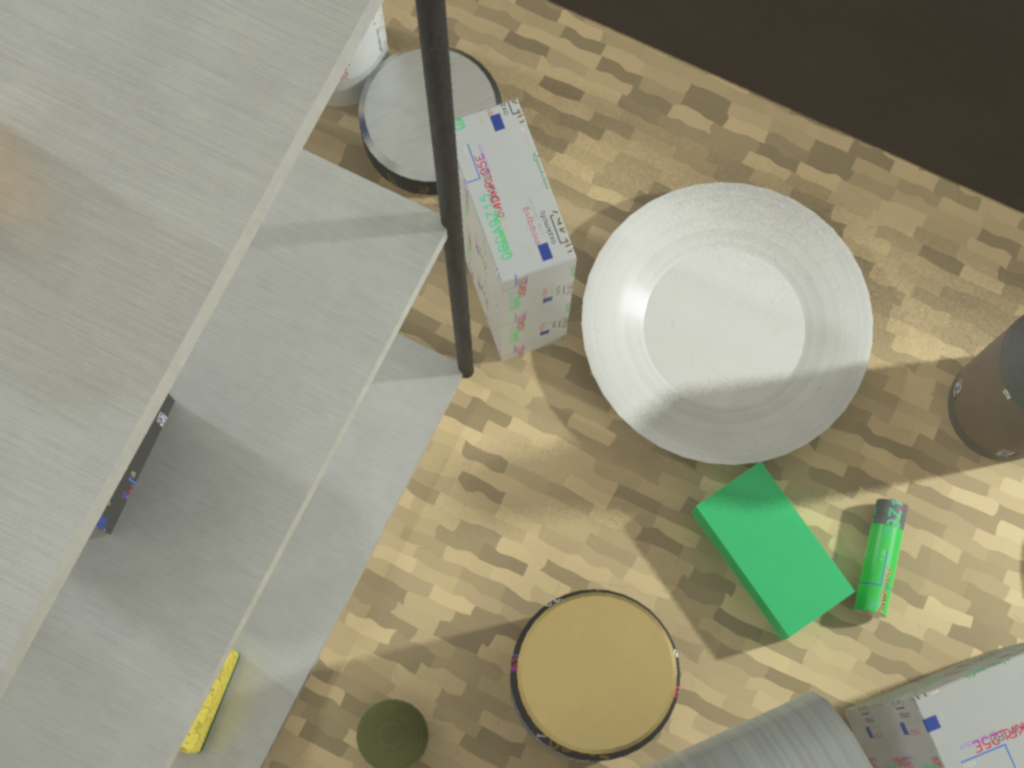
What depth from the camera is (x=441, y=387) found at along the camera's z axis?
1.019m

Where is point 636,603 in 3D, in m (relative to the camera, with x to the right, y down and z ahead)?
(0.063, 0.111, 0.893)

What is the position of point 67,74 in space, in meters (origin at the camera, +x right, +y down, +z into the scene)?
(-0.118, -0.082, 0.469)

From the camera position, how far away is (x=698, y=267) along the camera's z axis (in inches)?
41.07

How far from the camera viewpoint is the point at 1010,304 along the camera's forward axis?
1.043m

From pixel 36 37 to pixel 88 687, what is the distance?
1.057 ft

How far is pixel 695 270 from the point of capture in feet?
3.421

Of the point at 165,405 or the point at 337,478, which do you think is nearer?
the point at 165,405

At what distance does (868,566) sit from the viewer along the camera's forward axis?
995mm

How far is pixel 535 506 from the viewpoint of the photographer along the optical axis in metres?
1.016

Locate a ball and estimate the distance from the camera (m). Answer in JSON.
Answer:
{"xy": [392, 734], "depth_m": 0.949}

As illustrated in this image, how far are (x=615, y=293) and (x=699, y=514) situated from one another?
0.139 meters

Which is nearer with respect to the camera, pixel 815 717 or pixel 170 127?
pixel 170 127

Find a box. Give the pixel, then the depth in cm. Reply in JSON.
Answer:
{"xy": [513, 231], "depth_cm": 87.5}

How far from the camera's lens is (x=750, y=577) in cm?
98.2

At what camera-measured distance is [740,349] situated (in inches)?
40.65

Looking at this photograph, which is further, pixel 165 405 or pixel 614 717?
pixel 614 717

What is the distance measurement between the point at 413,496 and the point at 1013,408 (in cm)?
33.6

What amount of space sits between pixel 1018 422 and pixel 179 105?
0.597 m
